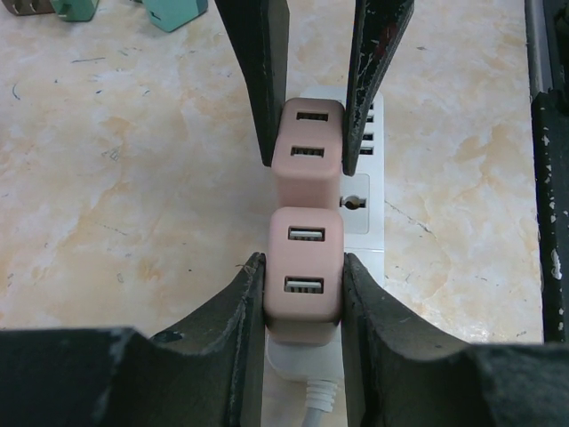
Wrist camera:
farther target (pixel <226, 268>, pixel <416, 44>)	Pixel <416, 44>.
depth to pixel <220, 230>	22.1 cm.
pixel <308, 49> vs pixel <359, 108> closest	Pixel <359, 108>.
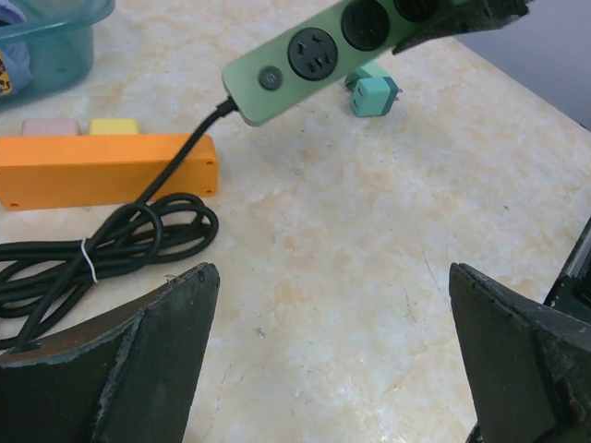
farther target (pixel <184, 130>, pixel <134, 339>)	Pixel <184, 130>.
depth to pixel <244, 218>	36.4 cm.
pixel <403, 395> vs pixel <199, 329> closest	Pixel <199, 329>.
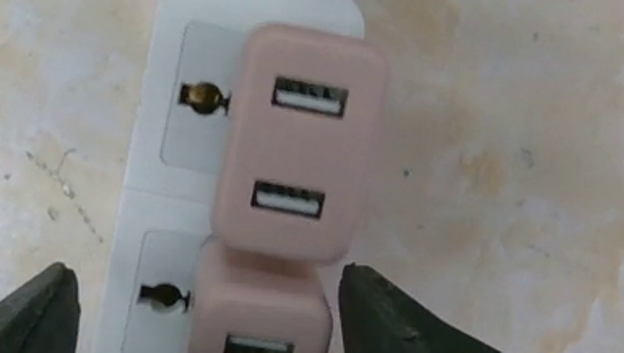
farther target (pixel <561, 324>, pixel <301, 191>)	Pixel <561, 324>.
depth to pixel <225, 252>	13.2 cm.
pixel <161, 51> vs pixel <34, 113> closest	Pixel <161, 51>.
